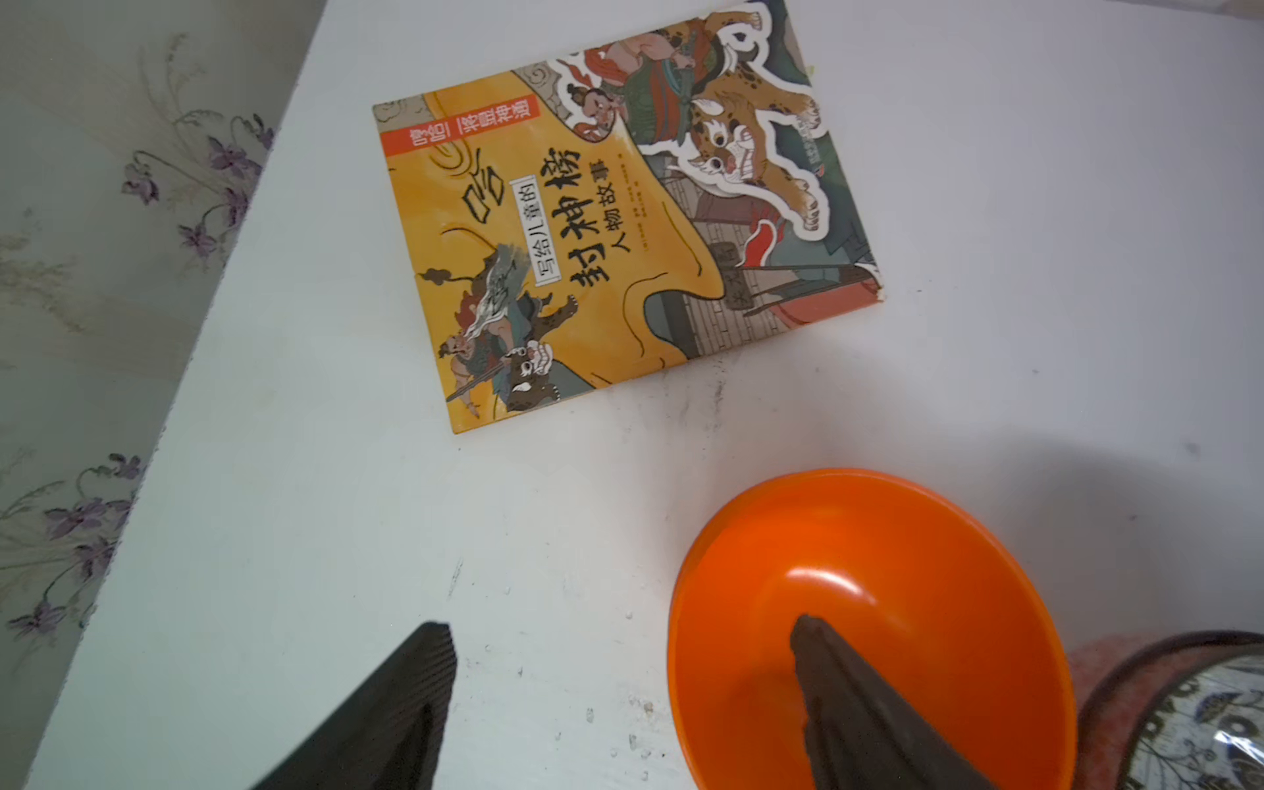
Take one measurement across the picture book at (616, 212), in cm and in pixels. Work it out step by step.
True size ≈ 22.9 cm
Edges: (414, 270), (835, 150)
Apparent size = √((835 − 414)² + (270 − 150)²) = 438 px
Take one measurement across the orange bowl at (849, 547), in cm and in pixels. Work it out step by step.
True size ≈ 11.0 cm
Edges: (669, 630), (1054, 630)
Apparent size = 1054 − 669 = 385 px
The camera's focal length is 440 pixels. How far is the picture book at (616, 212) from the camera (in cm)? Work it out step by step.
Depth = focal length × true size / apparent size = 440 × 22.9 / 438 = 23.0 cm
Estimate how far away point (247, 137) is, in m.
0.312
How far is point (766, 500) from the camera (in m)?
0.145
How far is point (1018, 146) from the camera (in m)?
0.236
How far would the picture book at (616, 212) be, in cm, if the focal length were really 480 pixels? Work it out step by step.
Depth = focal length × true size / apparent size = 480 × 22.9 / 438 = 25.1 cm
